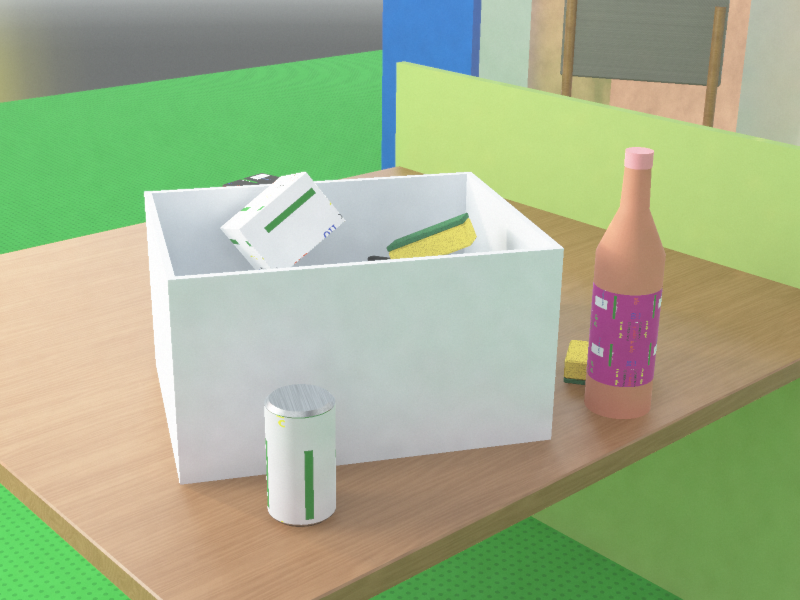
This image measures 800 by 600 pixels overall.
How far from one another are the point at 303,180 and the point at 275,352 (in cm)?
20.0

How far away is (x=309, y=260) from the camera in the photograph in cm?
146.6

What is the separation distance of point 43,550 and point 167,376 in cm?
107.1

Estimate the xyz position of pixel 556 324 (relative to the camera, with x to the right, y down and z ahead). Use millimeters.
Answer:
(164, 26, 1250)

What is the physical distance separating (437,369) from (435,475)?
10.9 centimetres

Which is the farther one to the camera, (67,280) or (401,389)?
(67,280)

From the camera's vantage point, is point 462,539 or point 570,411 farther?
point 570,411

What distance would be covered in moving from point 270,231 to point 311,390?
0.212m

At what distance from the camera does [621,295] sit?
129.5cm

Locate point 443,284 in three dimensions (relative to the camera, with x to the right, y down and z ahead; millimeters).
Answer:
(44, -16, 1198)

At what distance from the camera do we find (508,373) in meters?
1.256

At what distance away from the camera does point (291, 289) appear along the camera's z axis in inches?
45.54

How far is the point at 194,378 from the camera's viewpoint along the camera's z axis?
1163mm

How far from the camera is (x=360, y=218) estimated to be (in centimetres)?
146.4

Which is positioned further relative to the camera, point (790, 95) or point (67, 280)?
point (790, 95)

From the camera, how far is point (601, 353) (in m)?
1.331

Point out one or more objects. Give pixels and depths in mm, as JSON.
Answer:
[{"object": "bottle", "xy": [626, 300], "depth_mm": 1296}, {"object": "sponge", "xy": [435, 239], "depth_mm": 1319}]

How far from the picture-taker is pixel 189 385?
3.820 ft
